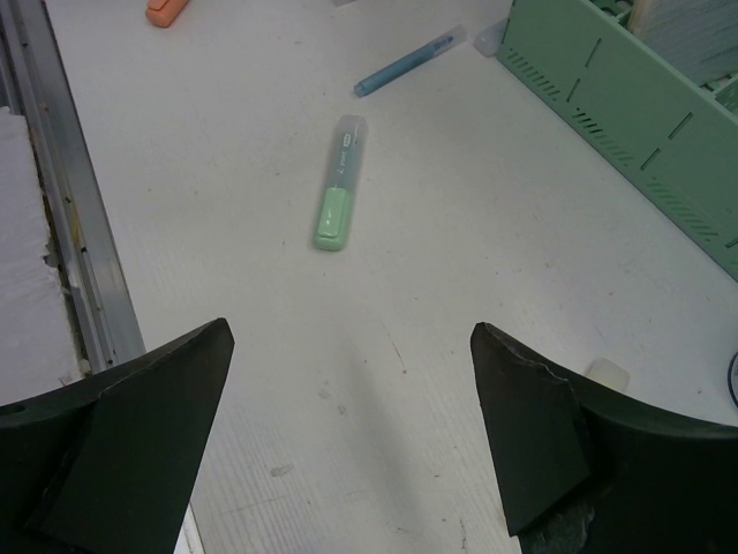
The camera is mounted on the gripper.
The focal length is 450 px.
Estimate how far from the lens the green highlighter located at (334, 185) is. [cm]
34.4

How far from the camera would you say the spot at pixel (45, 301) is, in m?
0.319

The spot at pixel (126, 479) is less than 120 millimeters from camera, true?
Yes.

